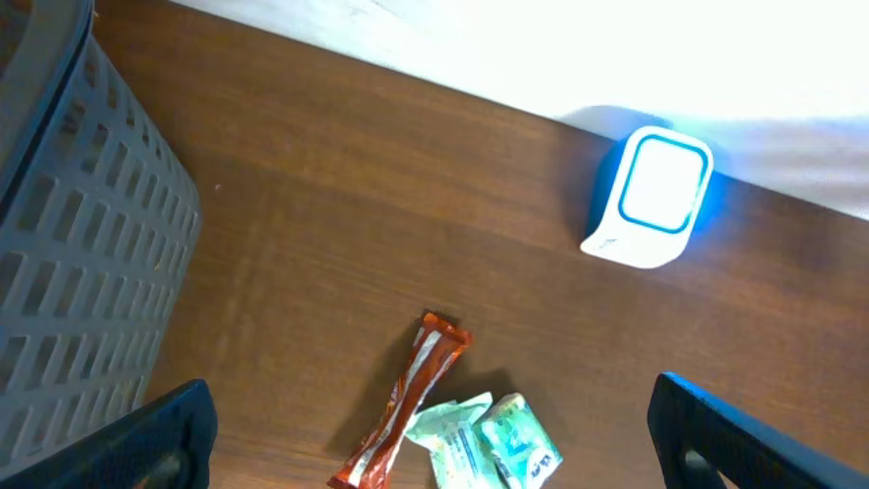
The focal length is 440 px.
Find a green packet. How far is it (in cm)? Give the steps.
Location: (526, 455)
Endpoints: (494, 460), (542, 429)
Apparent span = √((542 - 494)² + (460 - 429)²) = 57 px
True span ≈ 5.2 cm
Depth = focal length · true span / apparent span = 440 · 5.2 / 57 = 40.1 cm
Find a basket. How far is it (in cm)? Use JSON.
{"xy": [101, 218], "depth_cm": 25.2}
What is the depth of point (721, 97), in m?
0.405
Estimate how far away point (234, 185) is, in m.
0.447
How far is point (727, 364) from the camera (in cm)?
48.3
